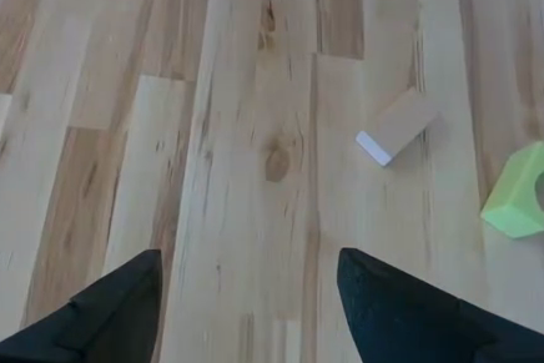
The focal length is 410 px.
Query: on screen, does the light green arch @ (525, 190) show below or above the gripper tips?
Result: Above
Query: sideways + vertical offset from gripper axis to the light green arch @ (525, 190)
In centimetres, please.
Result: 20.0 cm to the right, 3.2 cm down
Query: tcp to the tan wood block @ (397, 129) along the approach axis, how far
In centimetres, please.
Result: 20.3 cm
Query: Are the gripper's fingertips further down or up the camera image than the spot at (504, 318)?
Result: Up
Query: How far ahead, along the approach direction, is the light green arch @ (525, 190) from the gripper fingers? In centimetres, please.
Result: 16.5 cm
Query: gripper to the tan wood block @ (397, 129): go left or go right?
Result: Right
